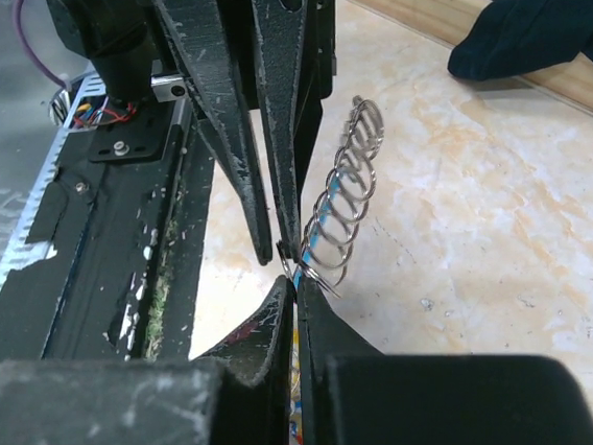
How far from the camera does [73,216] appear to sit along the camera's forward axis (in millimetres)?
354

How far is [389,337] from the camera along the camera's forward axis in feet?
0.872

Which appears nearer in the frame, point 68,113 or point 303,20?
point 303,20

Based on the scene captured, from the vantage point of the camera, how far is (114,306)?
305mm

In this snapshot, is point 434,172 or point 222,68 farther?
point 434,172

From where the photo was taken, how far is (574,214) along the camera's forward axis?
0.976ft

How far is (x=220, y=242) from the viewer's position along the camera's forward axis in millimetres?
326

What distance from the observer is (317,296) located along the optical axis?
12.0 cm

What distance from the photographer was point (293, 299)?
12.3cm

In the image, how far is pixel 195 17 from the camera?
0.120 m

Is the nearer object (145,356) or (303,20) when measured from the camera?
(303,20)

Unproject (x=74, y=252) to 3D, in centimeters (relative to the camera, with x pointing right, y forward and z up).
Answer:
(-17.8, 33.3, -2.4)

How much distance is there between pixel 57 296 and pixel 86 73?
289 mm

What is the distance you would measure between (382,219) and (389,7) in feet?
0.910

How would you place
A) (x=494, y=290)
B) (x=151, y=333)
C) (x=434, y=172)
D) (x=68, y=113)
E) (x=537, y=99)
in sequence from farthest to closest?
(x=68, y=113) > (x=537, y=99) > (x=434, y=172) > (x=151, y=333) > (x=494, y=290)

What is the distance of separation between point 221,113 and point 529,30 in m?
0.310

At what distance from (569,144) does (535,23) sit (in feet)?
0.335

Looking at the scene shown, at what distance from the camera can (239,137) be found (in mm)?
129

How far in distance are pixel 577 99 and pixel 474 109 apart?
0.086 meters

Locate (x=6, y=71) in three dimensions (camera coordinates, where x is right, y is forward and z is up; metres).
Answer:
(-0.349, 0.503, 0.182)

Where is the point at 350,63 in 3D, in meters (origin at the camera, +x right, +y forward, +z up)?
(0.057, 0.432, 0.168)

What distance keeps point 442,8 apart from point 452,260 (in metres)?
0.266

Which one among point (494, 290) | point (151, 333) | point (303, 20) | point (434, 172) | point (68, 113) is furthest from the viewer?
point (68, 113)
